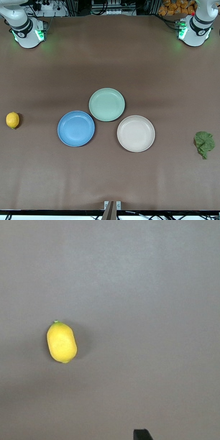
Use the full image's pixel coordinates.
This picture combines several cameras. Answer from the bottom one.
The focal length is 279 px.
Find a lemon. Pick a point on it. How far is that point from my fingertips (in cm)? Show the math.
Where the fingertips would meet: pixel (52, 433), depth ≈ 16.4 cm
Lemon: pixel (62, 341), depth ≈ 55.8 cm
Forward = object depth - fingertip depth = 55.8 - 16.4 = 39.4 cm
Right of the fingertips ≈ -0.5 cm
Down from the fingertips ≈ -4.1 cm
Distance = √(forward² + right² + down²) = √(39.4² + (-0.5)² + (-4.1)²) = 39.6 cm
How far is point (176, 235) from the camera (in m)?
0.594
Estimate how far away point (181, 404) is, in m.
0.637
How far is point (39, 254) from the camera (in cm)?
60.7
